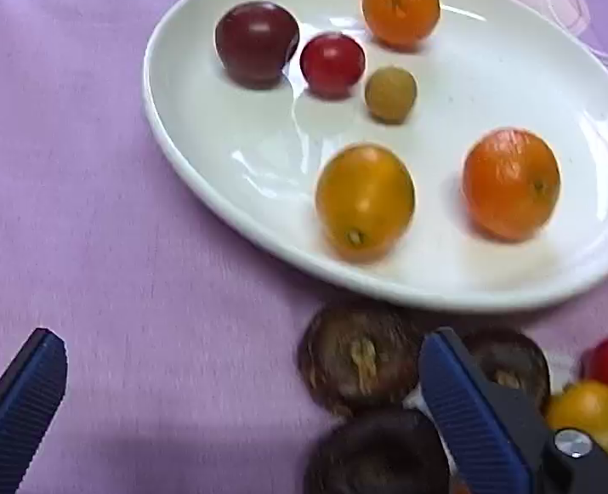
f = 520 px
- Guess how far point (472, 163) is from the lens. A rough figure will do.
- Its depth is about 199 millimetres.
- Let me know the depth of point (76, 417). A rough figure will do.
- Looks like 155 millimetres.
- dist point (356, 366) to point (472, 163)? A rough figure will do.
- About 94 millimetres.
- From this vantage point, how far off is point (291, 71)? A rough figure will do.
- About 260 millimetres from the camera.
